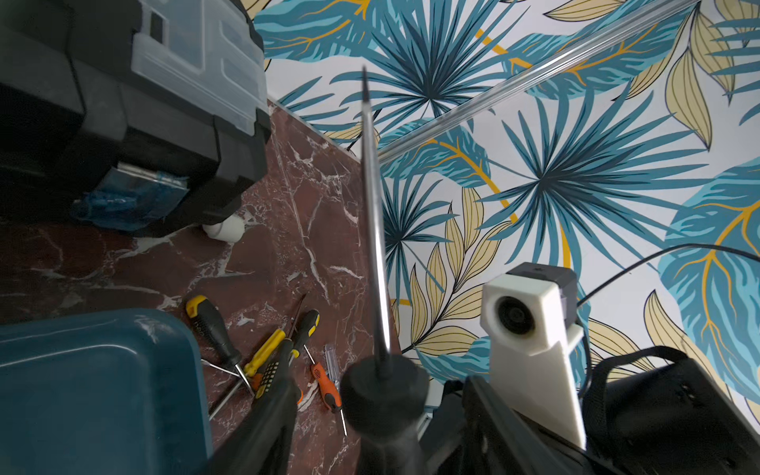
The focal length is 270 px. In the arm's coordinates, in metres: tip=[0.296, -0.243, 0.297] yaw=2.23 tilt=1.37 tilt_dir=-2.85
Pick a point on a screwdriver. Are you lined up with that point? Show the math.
Screwdriver: at (204, 315)
Where the gripper would land if lowered vertically: (59, 431)
Error right in the image ≈ 0.058 m
Error up in the image ≈ 0.104 m
Image right, in the arm's axes = (cos(yaw), sin(yaw)) = (cos(2.23), sin(2.23)) = (-0.612, 0.790)
Image up, in the arm's axes = (-sin(yaw), cos(yaw)) = (-0.790, -0.612)
Move = error right * image right + error up * image up = 0.058 * (-0.612, 0.790) + 0.104 * (-0.790, -0.612) = (-0.118, -0.018) m
New position = tip + move = (0.296, -0.243) + (-0.118, -0.018) = (0.178, -0.261) m
Length of the move = sqrt((-0.118)^2 + (-0.018)^2) = 0.119 m
Lined up (within 0.02 m)? 0.119 >= 0.02, so no
